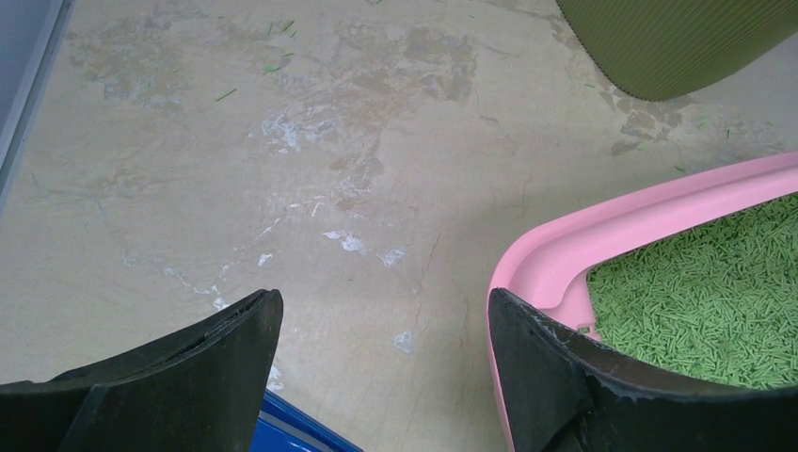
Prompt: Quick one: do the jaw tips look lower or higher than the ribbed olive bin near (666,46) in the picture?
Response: In the picture, the jaw tips appear lower than the ribbed olive bin near (666,46).

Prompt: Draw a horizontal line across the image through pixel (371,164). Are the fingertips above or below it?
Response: In the image, the fingertips are below pixel (371,164).

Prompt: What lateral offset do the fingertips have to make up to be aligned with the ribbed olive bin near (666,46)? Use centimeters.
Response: From here, 23.2 cm to the right.

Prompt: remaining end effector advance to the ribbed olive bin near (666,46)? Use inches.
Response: 10.4 in more.

